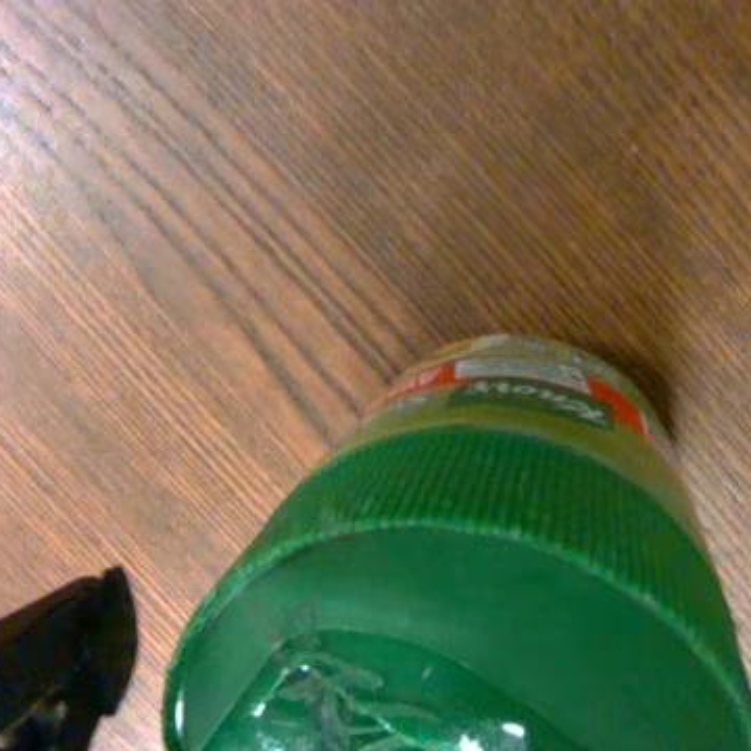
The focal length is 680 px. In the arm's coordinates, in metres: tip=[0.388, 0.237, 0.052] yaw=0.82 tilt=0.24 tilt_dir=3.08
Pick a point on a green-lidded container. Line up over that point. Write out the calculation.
Green-lidded container: pixel (466, 603)
Going straight down, the gripper lands at: (489, 469)
Gap right in the picture: about 0.005 m (measured in the arm's xy plane; from this camera angle, the point appears left of the landing spot)
Gap up in the picture: about 0.018 m (measured in the arm's xy plane; from this camera angle, the point appears below the landing spot)
Picture right, in the arm's axes = (cos(yaw), sin(yaw)) = (cos(0.82), sin(0.82)) = (0.682, 0.731)
Picture up, in the arm's axes = (-sin(yaw), cos(yaw)) = (-0.731, 0.682)
Move = gap right * picture right + gap up * picture up = 0.005 * (0.682, 0.731) + 0.018 * (-0.731, 0.682) = (-0.010, 0.016) m
Target = tip + move = (0.388, 0.237) + (-0.010, 0.016) = (0.378, 0.253) m
Distance to move = sqrt((-0.010)^2 + 0.016^2) = 0.019 m
Already lined up (within 0.02 m)? 0.019 < 0.02, so yes
